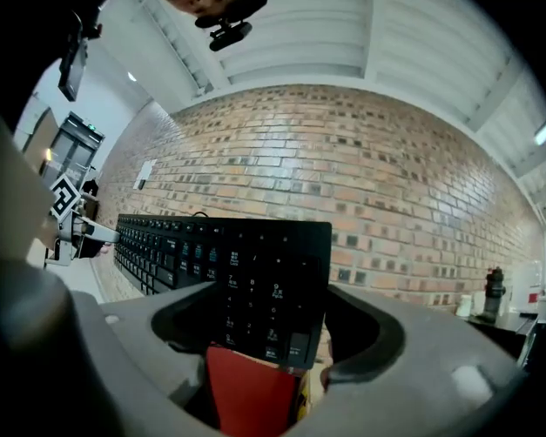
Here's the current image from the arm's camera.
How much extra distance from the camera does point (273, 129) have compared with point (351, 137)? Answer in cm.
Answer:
Around 11.7 cm
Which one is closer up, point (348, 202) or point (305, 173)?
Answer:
Point (348, 202)
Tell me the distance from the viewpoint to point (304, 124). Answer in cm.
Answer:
Around 63.1 cm
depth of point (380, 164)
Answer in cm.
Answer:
Around 48.2 cm
